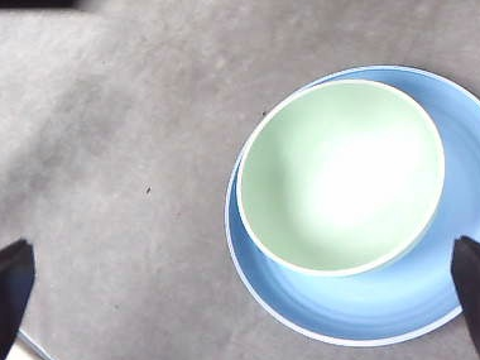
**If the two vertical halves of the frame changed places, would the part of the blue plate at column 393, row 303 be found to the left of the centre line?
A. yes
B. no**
A

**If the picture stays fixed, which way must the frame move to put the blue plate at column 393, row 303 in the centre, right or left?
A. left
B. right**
B

